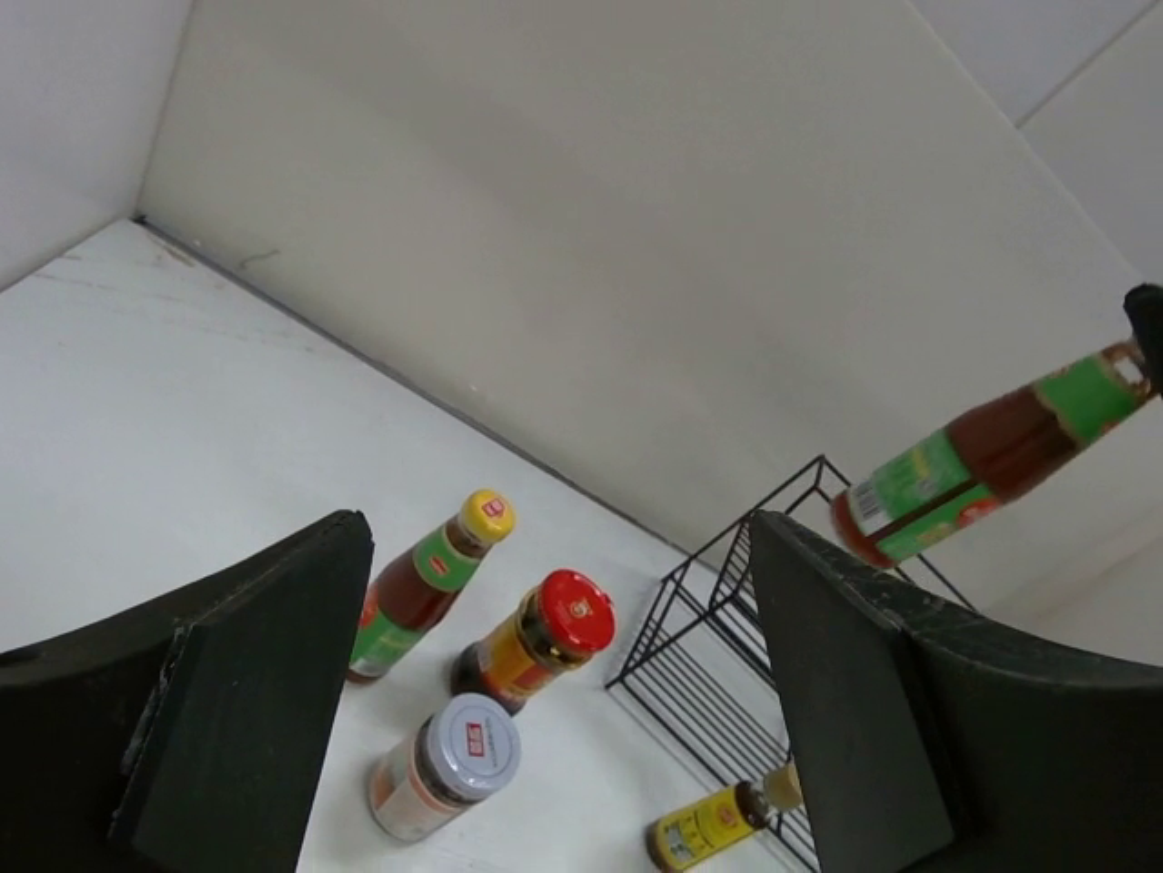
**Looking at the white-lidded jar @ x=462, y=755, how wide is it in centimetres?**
Somewhere near 5.4 centimetres.

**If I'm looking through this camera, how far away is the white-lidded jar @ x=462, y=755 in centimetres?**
Estimated at 41.9 centimetres.

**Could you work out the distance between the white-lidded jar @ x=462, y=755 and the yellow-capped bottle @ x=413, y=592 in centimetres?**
Straight line: 10.3 centimetres.

